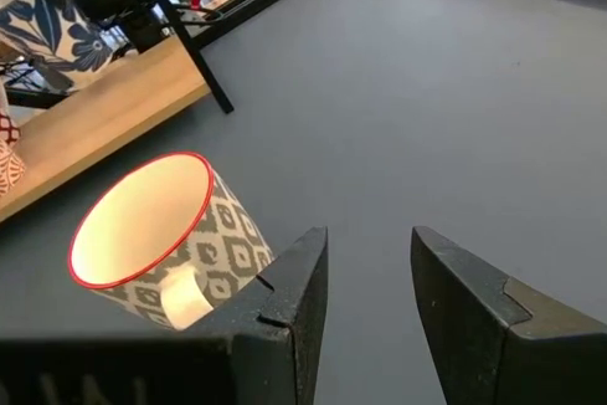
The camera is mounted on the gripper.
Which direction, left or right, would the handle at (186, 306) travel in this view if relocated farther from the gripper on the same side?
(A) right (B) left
B
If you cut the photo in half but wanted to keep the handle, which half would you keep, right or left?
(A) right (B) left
B
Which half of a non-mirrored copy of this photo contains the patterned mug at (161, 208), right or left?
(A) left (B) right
A
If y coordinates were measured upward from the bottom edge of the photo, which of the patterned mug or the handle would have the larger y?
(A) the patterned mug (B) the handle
A
